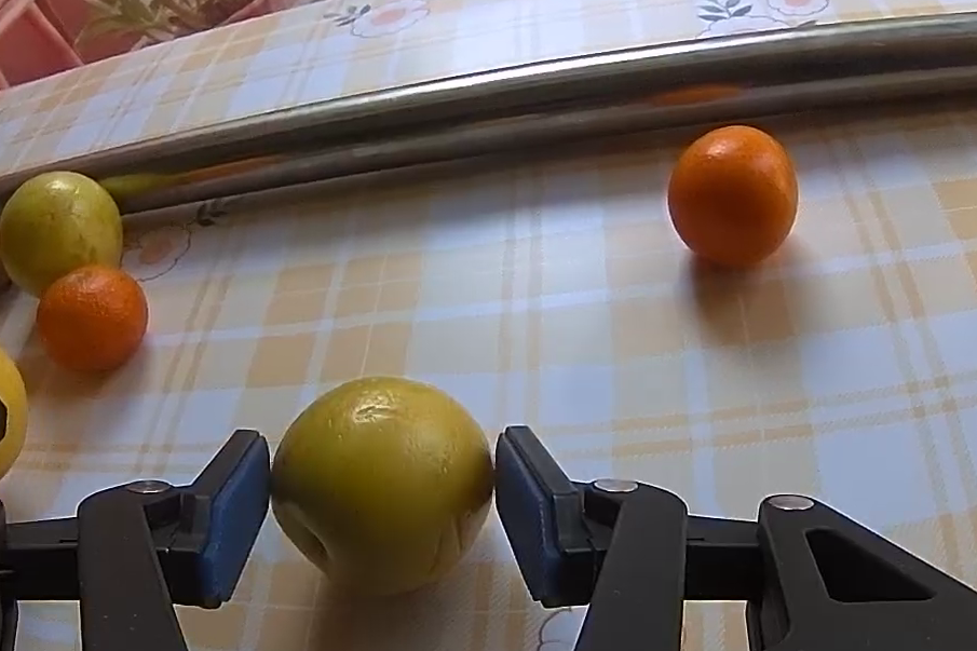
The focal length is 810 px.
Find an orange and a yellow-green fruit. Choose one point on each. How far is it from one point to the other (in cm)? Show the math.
Orange: pixel (734, 178), depth ~ 18.9 cm
Yellow-green fruit: pixel (380, 476), depth ~ 13.0 cm
Gap across the image ~ 10.5 cm
Depth gap = 18.9 - 13.0 = 5.9 cm
Straight-line distance = sqrt(gap across the image**2 + depth gap**2) = sqrt(10.5**2 + 5.9**2) = 12.0 cm
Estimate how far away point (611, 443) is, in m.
0.18
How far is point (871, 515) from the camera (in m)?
0.14
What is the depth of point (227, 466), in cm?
11.9
